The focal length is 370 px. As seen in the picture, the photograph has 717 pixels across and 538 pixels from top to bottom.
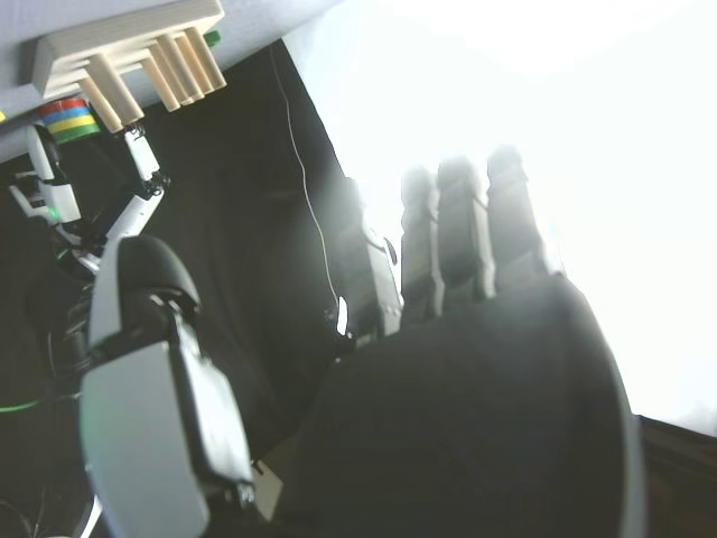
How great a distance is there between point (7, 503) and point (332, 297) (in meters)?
0.75

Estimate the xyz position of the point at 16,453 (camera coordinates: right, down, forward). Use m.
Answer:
(-0.691, 0.314, 0.670)

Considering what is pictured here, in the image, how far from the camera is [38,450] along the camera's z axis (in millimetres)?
687

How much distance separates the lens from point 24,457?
0.68 m

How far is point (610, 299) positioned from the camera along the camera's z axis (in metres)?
0.55

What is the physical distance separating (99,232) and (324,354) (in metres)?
0.60

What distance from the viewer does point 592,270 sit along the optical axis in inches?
21.58

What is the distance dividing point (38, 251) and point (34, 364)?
218mm

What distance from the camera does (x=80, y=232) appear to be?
0.44 meters

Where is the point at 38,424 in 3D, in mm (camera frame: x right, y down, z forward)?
(-664, 266, 693)

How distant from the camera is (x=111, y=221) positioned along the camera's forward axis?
0.47 meters

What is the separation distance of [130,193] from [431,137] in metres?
0.45

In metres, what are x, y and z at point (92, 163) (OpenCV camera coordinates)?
(-0.594, -0.251, 0.743)

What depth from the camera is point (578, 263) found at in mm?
555

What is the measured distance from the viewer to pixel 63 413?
711 mm

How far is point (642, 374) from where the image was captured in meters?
0.57
